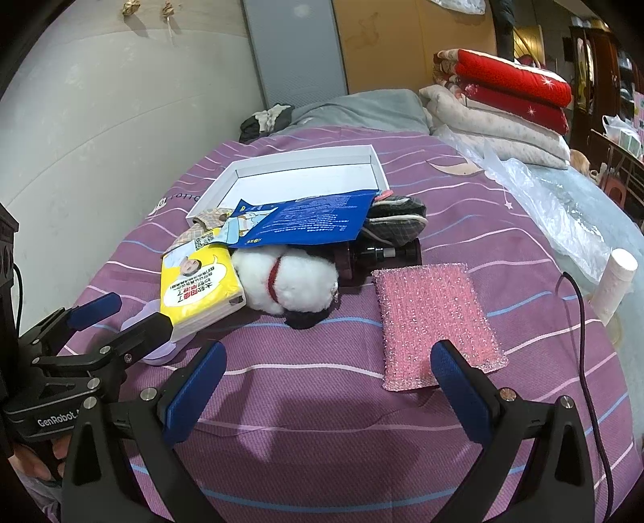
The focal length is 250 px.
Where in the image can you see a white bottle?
[618, 282]

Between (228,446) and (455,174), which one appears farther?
(455,174)

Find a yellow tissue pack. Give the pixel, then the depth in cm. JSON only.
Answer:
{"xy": [199, 288], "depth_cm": 16.1}

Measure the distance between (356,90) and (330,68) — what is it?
0.575ft

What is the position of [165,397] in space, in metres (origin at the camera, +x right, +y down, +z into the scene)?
(-0.055, 0.043, 0.062)

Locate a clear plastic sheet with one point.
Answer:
(547, 197)

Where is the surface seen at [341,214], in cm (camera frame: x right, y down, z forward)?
(1.0, -4.1, 18.3)

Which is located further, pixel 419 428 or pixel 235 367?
pixel 235 367

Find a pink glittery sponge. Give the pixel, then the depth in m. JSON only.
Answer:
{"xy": [432, 318], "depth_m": 0.158}

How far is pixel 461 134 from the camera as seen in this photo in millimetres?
643

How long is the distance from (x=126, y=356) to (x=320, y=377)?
116 millimetres

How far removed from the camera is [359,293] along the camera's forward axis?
20.0 centimetres

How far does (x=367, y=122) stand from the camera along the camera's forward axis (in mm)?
711

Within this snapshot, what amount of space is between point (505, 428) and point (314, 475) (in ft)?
0.33

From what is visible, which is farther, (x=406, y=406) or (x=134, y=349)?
(x=406, y=406)

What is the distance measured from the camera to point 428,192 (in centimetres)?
31.0

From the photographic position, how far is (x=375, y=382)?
0.14 metres

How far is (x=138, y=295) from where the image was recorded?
0.692 ft

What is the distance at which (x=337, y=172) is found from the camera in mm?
402

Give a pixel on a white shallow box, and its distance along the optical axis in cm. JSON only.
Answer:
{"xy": [305, 157], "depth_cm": 41.6}

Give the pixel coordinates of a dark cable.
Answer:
(581, 342)

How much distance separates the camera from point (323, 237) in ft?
0.52

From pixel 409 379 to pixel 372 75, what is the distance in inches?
48.87
